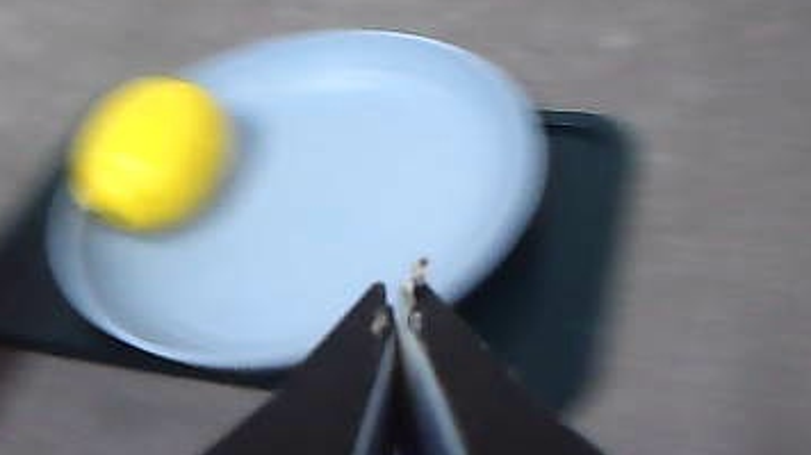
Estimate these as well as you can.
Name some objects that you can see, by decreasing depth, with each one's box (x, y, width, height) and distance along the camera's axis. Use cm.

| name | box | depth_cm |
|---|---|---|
| light blue plate | [48, 32, 499, 337] | 46.4 |
| yellow lemon | [68, 77, 164, 153] | 41.9 |

